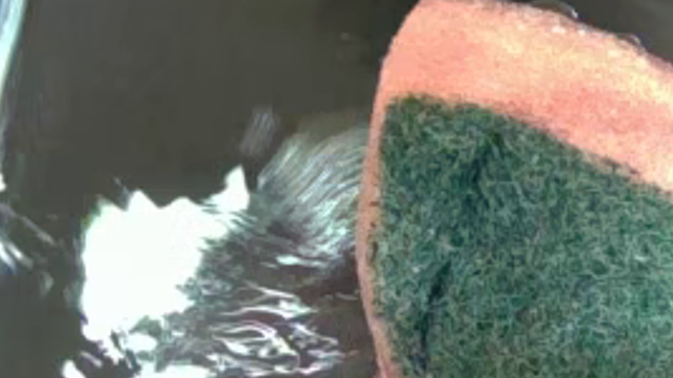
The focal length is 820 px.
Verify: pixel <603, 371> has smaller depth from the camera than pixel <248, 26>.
Yep.
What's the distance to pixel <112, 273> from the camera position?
0.162 meters.
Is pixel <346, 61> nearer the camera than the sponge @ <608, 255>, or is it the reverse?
The sponge @ <608, 255>.
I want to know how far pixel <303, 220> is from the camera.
0.152 meters.
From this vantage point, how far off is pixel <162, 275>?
0.161 meters.
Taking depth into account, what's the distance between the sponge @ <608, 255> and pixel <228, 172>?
0.085 meters.
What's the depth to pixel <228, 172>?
0.152 meters.
